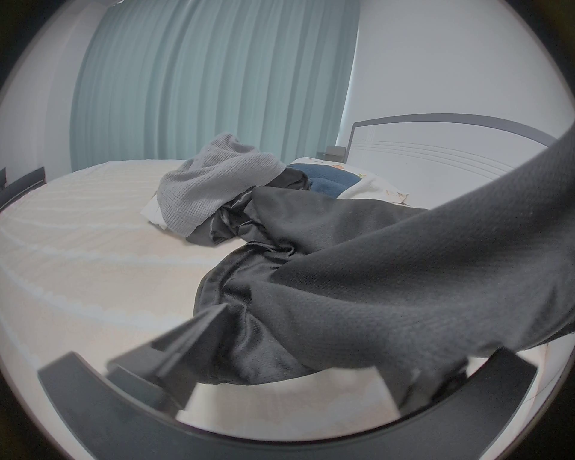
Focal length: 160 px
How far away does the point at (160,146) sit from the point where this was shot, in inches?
42.6in
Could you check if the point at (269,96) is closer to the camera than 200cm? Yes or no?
Yes
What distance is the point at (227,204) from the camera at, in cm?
19.8cm
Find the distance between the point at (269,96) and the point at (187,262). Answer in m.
1.468m
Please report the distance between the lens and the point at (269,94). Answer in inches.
41.3in
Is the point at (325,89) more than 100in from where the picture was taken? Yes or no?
No
